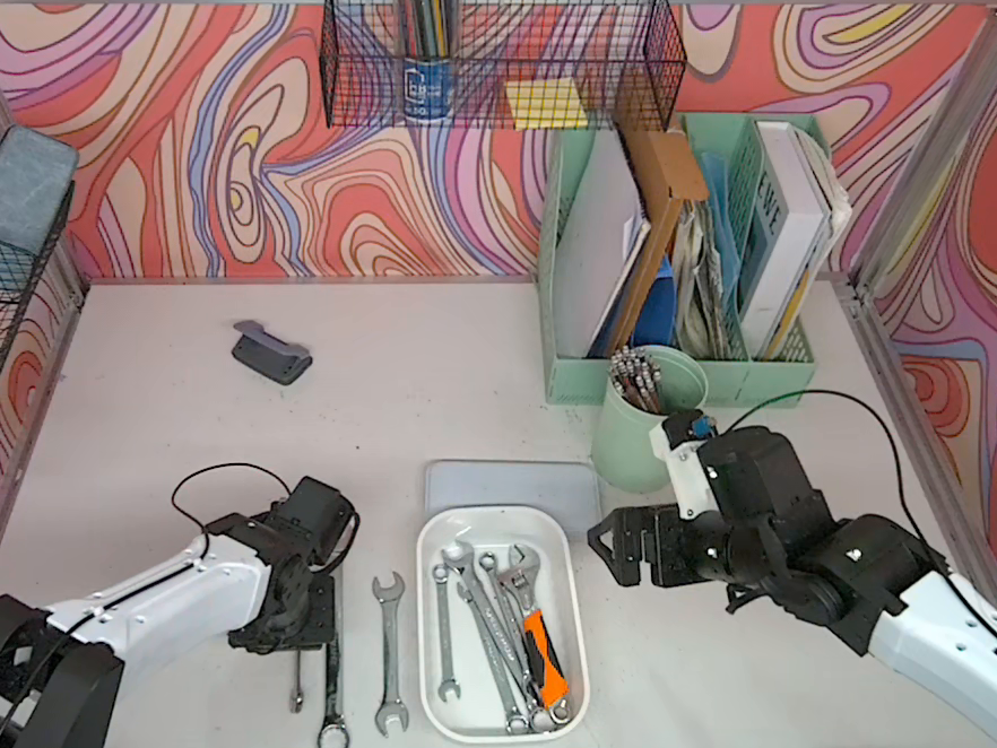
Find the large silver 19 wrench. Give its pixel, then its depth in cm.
(460, 558), 93.6 cm
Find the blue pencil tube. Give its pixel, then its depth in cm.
(428, 2), 77.0 cm
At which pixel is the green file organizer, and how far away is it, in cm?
(718, 235), 94.5 cm
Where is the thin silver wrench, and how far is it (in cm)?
(440, 571), 93.0 cm
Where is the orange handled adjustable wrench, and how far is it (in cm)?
(554, 703), 82.0 cm
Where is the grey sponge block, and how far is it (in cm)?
(29, 176), 82.3 cm
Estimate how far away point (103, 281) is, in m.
1.255
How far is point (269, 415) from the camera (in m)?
1.084
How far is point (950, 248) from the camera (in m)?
1.076
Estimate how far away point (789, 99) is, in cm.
103.2
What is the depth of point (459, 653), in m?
0.878
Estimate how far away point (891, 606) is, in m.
0.522
